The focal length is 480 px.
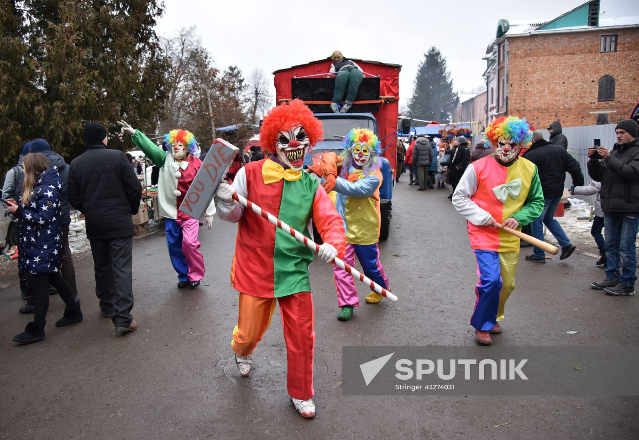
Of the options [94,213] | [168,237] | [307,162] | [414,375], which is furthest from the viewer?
[307,162]

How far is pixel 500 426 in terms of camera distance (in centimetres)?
316

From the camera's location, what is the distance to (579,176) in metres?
7.27

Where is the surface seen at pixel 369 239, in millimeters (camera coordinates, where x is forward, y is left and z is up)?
(5273, -549, -216)

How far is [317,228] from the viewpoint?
338 centimetres

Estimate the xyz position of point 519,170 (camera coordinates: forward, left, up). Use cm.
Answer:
(447, -185, 46)

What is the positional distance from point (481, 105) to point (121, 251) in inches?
2790

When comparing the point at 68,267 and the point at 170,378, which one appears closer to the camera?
the point at 170,378

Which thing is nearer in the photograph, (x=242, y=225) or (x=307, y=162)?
(x=242, y=225)

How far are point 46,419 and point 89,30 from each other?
9.95m

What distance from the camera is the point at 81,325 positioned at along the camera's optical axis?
5.17m

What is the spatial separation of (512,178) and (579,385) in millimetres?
1821

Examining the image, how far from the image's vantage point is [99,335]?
16.0 feet

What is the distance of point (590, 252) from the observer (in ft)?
25.4

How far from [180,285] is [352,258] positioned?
2.47 m

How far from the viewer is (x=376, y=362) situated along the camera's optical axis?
4.12 metres

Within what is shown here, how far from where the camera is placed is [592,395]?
3.53m

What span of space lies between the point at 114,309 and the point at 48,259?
80cm

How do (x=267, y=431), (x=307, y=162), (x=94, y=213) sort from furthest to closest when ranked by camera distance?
(x=307, y=162)
(x=94, y=213)
(x=267, y=431)

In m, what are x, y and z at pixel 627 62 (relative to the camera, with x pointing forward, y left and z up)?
(34.72, -22.10, 11.27)

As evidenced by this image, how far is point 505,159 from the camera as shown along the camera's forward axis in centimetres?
445

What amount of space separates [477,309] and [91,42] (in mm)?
10686

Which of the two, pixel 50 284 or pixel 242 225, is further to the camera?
pixel 50 284
